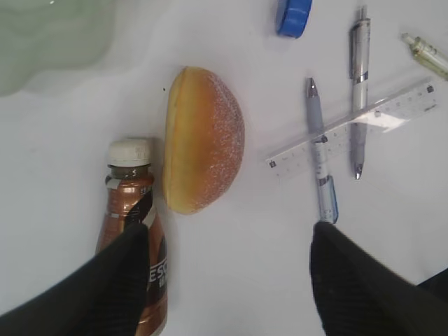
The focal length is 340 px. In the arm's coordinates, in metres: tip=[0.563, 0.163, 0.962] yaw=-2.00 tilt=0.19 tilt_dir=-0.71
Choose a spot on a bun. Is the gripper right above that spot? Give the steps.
Bun: at (204, 140)
Going straight down, the gripper lands at: (219, 167)
Error right in the picture: about -0.011 m
Error up in the picture: about 0.020 m
Picture right, in the arm's axes = (cos(yaw), sin(yaw)) = (cos(-2.00), sin(-2.00)) = (-0.416, -0.909)
Picture up, in the arm's axes = (-sin(yaw), cos(yaw)) = (0.909, -0.416)
Move = error right * picture right + error up * picture up = -0.011 * (-0.416, -0.909) + 0.020 * (0.909, -0.416) = (0.023, 0.002) m
Goal = tip + move = (0.563, 0.163) + (0.023, 0.002) = (0.586, 0.165) m
Length of the move = sqrt(0.023^2 + 0.002^2) = 0.023 m
Lined up (within 0.02 m)? 0.023 >= 0.02, so no
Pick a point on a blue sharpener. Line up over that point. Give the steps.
Blue sharpener: at (294, 15)
Going straight down, the gripper lands at: (219, 167)
Error right in the picture: about 0.056 m
Error up in the picture: about 0.110 m
Picture right, in the arm's axes = (cos(yaw), sin(yaw)) = (cos(-2.00), sin(-2.00)) = (-0.416, -0.909)
Picture up, in the arm's axes = (-sin(yaw), cos(yaw)) = (0.909, -0.416)
Move = error right * picture right + error up * picture up = 0.056 * (-0.416, -0.909) + 0.110 * (0.909, -0.416) = (0.077, -0.097) m
Goal = tip + move = (0.563, 0.163) + (0.077, -0.097) = (0.640, 0.066) m
Length of the move = sqrt(0.077^2 + (-0.097)^2) = 0.124 m
Lined up before the move (within 0.02 m)? 0.124 >= 0.02, so no
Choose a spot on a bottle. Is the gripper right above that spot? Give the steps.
Bottle: at (134, 203)
Going straight down, the gripper lands at: (219, 167)
Error right in the picture: about -0.065 m
Error up in the picture: about -0.031 m
Picture right, in the arm's axes = (cos(yaw), sin(yaw)) = (cos(-2.00), sin(-2.00)) = (-0.416, -0.909)
Picture up, in the arm's axes = (-sin(yaw), cos(yaw)) = (0.909, -0.416)
Move = error right * picture right + error up * picture up = -0.065 * (-0.416, -0.909) + (-0.031) * (0.909, -0.416) = (-0.001, 0.072) m
Goal = tip + move = (0.563, 0.163) + (-0.001, 0.072) = (0.562, 0.235) m
Length of the move = sqrt((-0.001)^2 + 0.072^2) = 0.072 m
Lined up (within 0.02 m)? 0.072 >= 0.02, so no
